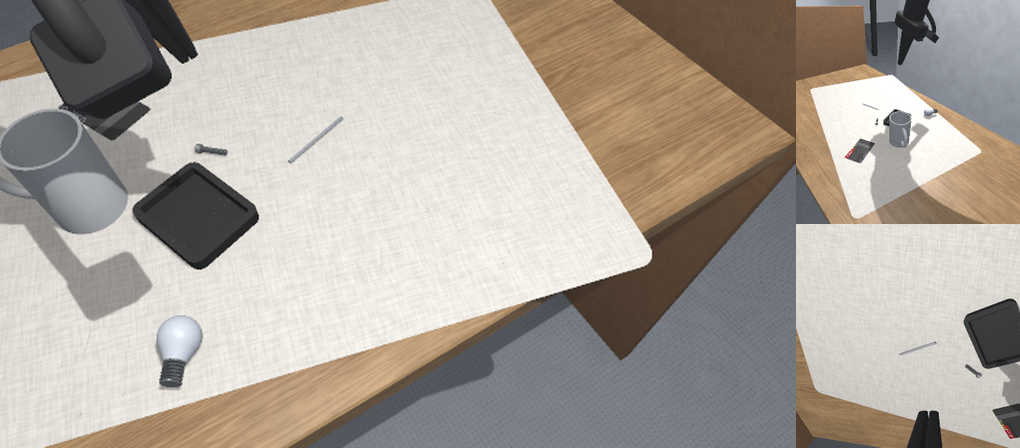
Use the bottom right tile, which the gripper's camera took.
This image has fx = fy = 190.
The camera is separated from the card @ (1014, 421) by 32 cm.
Along the camera's viewing axis, the tray @ (998, 334) is 27 cm out.
The camera is separated from the bolt @ (973, 371) by 31 cm.
The depth of pixel (1014, 364) is 28 cm.
Pixel (813, 232) and pixel (851, 415) differ in depth, and the closer of them is pixel (813, 232).
